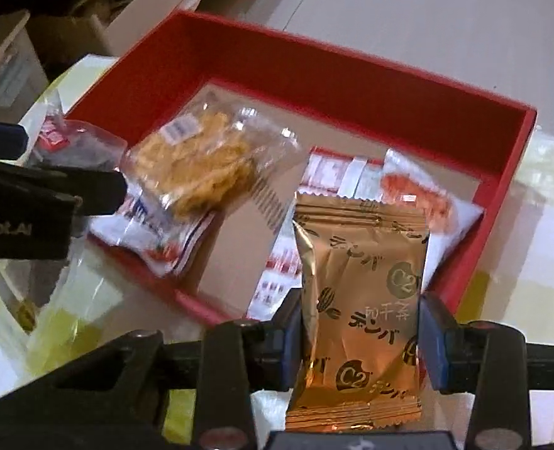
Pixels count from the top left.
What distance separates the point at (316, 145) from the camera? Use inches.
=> It's 12.9 inches away.
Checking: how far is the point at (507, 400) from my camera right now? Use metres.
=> I'd estimate 0.063 metres.
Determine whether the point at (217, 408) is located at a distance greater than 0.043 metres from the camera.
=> yes
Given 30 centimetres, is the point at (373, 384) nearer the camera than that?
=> yes
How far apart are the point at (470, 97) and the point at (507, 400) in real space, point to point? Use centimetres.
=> 22.1 centimetres
